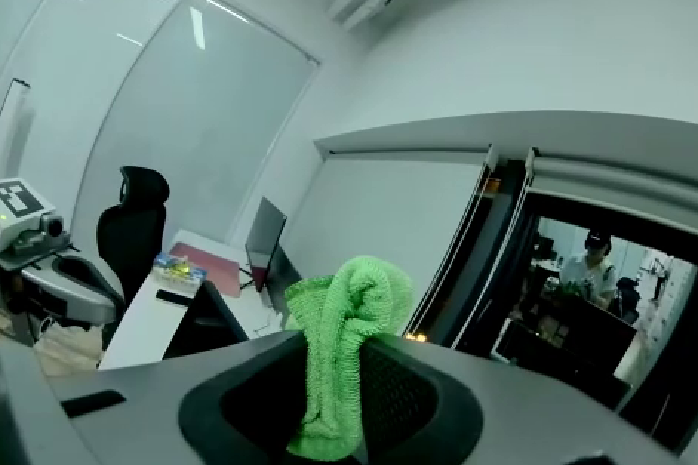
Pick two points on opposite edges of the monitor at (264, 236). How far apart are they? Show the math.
Real size ≈ 36.6 cm
Endpoints: (252, 274), (274, 206)
Size in pixels = sqrt((274 - 252)^2 + (274 - 206)^2) = 71 px
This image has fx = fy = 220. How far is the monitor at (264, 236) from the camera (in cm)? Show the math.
Distance = focal length * real size / size in pixels = 220 * 36.6 / 71 = 113.4 cm
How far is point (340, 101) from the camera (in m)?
1.648
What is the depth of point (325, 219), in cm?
135.6
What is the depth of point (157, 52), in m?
1.030
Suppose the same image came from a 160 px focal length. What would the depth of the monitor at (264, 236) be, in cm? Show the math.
Distance = focal length * real size / size in pixels = 160 * 36.6 / 71 = 82.5 cm
